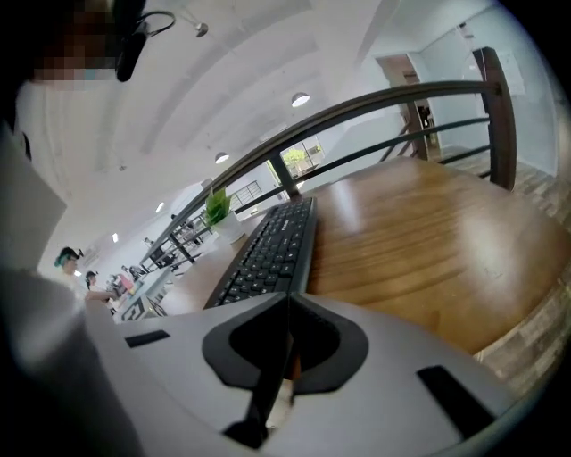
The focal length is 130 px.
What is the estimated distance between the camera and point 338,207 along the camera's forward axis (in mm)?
320

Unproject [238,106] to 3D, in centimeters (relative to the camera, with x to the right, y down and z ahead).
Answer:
(-164.8, -389.5, 336.6)

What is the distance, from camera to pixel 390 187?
27.2cm

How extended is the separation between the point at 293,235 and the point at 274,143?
1.729 feet

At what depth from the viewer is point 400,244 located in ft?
0.481

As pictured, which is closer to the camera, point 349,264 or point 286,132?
point 349,264

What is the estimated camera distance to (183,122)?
103.60 inches

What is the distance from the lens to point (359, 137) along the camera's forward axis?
1.645 m

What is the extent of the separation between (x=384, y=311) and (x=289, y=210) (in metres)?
0.269

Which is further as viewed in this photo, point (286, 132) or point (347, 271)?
point (286, 132)

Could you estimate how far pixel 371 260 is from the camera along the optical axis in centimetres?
15.4

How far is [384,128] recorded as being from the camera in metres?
1.506

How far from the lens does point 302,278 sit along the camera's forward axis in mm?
154

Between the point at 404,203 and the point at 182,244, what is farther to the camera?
the point at 182,244

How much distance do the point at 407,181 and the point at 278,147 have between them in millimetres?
530

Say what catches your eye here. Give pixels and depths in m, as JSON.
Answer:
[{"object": "keyboard", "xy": [268, 254], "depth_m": 0.209}]

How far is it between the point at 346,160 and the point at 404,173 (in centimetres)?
32.4

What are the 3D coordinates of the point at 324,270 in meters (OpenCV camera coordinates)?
(0.049, 0.062, 0.181)
